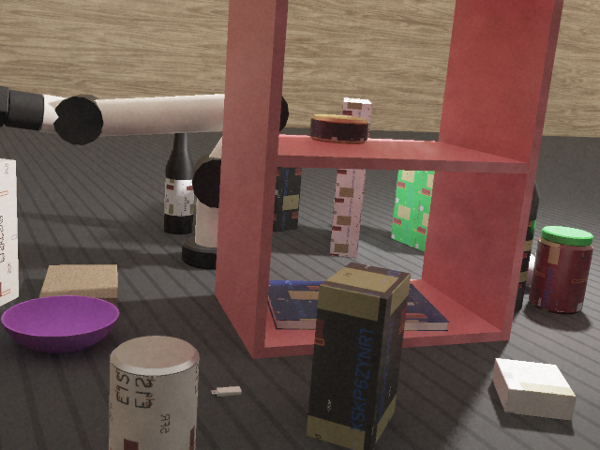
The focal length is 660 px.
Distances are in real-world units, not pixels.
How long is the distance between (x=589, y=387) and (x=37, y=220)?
1100 mm

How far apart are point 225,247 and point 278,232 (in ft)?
1.652

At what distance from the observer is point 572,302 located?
41.41 inches

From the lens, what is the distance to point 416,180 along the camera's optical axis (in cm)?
139.0

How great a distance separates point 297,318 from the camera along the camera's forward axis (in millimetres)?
881

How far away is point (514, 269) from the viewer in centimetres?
90.9

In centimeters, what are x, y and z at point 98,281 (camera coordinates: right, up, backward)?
(-29.9, -8.4, -97.7)

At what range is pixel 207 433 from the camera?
2.102 ft

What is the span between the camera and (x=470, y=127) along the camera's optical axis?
100.2 cm

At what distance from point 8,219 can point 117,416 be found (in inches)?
18.76

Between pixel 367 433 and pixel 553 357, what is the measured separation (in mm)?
386

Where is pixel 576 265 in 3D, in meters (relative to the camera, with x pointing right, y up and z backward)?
(0.436, -0.064, -1.037)

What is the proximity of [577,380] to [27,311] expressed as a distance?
0.700 m

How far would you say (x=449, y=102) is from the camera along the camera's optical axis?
1.057m

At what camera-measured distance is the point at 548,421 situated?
716mm

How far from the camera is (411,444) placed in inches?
25.55

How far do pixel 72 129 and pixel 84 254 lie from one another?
0.222 metres

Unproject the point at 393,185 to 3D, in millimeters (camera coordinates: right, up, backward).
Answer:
(314, 134, -2211)
